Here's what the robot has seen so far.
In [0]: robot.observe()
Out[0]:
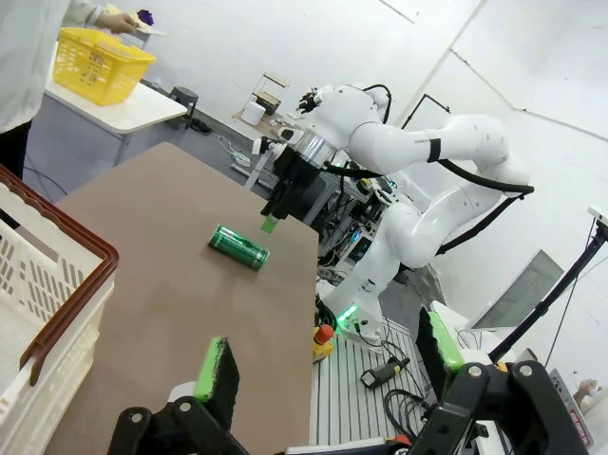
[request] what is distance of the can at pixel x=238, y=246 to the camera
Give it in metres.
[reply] 0.7 meters
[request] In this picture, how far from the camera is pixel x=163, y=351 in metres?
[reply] 0.5 meters
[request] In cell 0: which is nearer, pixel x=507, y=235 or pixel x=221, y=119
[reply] pixel x=507, y=235
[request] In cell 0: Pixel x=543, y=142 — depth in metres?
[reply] 2.5 meters
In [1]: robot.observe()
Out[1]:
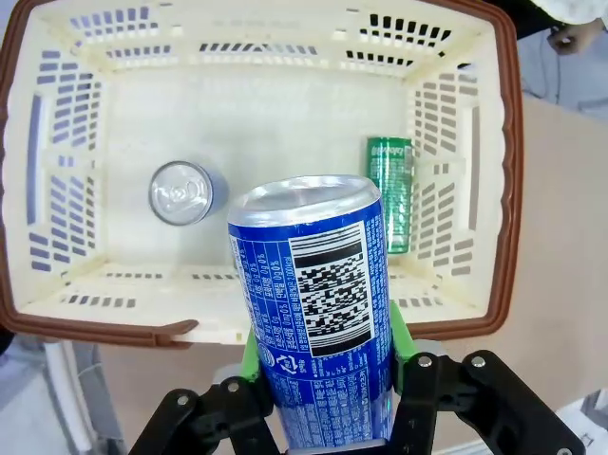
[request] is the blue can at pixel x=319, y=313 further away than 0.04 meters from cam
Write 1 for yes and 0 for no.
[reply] 1
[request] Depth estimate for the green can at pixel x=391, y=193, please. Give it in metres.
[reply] 0.4 meters
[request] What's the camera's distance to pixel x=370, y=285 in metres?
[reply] 0.1 meters
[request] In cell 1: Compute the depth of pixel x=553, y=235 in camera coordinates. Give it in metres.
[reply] 0.5 meters
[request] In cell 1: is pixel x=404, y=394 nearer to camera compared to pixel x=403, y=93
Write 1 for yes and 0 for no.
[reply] 1
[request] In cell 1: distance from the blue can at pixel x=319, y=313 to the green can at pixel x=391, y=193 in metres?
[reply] 0.3 meters
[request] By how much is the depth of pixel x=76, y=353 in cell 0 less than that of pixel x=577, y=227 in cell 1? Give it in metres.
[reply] 0.2 meters
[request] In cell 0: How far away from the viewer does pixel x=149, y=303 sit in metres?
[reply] 0.5 meters
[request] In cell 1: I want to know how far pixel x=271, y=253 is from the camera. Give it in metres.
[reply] 0.1 meters
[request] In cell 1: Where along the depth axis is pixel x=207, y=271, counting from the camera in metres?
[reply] 0.4 meters
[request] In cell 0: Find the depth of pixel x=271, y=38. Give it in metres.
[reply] 3.2 meters
